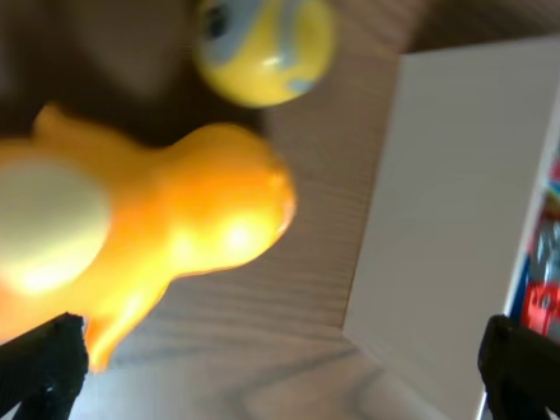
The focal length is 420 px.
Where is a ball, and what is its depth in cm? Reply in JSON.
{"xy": [264, 33], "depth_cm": 15.7}
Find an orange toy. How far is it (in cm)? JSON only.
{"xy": [122, 234], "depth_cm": 14.1}
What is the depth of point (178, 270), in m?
0.163
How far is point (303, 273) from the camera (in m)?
0.255
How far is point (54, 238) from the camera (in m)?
0.128
